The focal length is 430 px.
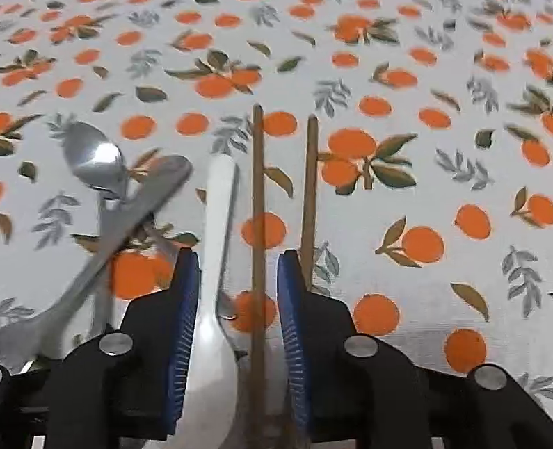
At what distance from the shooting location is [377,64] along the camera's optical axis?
281 mm

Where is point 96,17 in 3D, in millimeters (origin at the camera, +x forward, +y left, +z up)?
(333, 164, 186)

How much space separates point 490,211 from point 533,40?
0.694 feet

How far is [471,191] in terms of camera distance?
22.0 cm

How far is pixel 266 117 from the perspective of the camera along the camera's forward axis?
25.3cm

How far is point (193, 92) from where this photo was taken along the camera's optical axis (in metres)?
0.268

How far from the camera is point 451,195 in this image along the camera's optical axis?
0.219 meters

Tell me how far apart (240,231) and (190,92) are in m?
0.113

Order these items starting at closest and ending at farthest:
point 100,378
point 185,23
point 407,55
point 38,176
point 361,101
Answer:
point 100,378
point 38,176
point 361,101
point 407,55
point 185,23

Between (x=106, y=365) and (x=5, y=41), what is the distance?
390 millimetres

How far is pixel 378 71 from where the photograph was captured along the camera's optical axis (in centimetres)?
27.8

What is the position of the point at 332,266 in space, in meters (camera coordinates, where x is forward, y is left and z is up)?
(0.199, -0.026, -0.020)

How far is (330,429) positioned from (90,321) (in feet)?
0.482

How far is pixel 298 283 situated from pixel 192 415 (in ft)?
0.296

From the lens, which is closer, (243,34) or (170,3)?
(243,34)

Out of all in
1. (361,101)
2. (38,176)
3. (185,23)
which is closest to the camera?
(38,176)

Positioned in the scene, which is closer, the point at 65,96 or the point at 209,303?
the point at 209,303

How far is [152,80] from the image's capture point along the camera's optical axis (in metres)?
0.276

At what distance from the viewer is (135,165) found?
0.234 metres

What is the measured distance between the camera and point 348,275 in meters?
0.196

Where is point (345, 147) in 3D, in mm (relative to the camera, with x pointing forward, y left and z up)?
(239, -40, 43)

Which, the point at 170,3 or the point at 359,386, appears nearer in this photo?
the point at 359,386
